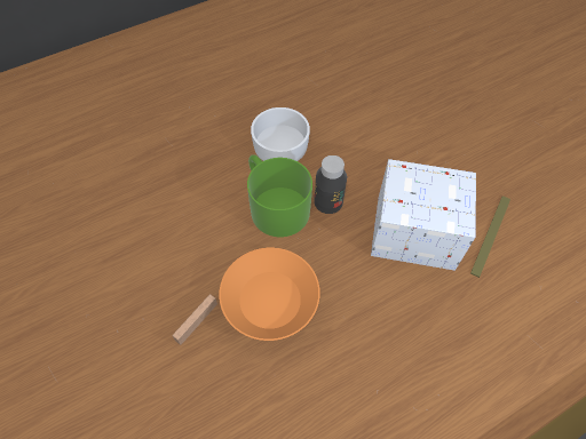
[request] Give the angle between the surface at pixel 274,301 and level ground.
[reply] 0 degrees.
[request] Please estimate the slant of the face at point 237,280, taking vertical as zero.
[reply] 42 degrees.
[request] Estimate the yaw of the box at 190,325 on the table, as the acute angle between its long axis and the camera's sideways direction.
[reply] 53 degrees.
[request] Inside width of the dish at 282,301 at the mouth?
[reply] 124 mm.
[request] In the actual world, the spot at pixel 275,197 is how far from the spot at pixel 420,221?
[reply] 225 mm.
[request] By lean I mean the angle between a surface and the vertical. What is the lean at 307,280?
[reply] 41 degrees.
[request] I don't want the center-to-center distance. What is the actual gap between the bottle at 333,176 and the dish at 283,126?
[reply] 64 mm.
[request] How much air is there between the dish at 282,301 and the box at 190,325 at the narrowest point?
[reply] 9 mm.
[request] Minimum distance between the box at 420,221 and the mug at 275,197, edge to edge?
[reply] 93 mm.
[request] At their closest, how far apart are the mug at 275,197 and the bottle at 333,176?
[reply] 8 mm.
